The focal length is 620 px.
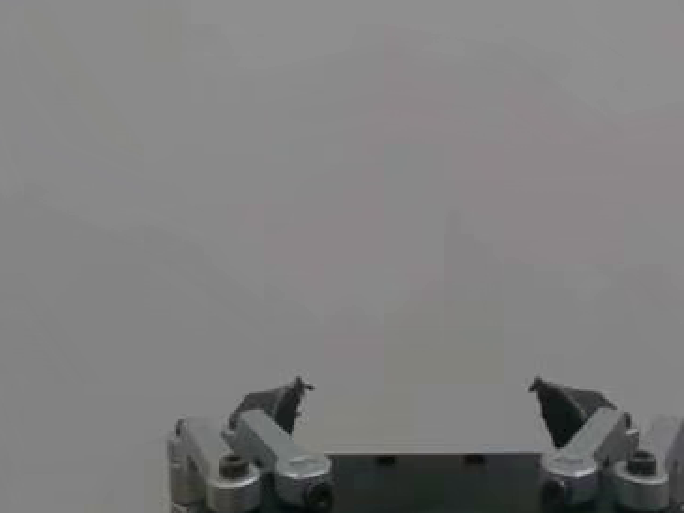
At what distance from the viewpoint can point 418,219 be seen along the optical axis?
631mm

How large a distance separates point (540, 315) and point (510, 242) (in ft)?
0.260

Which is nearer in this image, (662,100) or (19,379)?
(662,100)

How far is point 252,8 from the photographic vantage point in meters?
0.663

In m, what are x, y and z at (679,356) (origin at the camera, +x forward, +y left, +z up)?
(0.583, -0.333, -0.099)

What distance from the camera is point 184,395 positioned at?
2.204ft

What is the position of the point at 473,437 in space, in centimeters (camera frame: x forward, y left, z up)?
(61.7, -13.3, -18.3)

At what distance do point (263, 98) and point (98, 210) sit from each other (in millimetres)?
220

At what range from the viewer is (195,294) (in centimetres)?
67.2

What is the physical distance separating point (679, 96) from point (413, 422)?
42.4 cm

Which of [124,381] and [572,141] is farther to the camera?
[124,381]

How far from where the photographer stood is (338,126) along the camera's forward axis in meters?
0.647

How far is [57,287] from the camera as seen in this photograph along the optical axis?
70.2cm

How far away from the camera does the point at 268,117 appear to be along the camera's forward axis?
660 mm

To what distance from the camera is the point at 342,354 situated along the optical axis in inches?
25.27

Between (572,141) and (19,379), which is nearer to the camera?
(572,141)

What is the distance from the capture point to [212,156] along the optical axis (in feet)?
2.200

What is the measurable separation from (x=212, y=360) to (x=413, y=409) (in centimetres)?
21.8

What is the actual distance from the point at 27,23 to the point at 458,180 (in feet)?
1.673

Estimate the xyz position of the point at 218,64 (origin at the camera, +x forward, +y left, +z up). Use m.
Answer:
(0.670, 0.131, 0.206)

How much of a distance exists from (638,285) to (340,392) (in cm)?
32.0
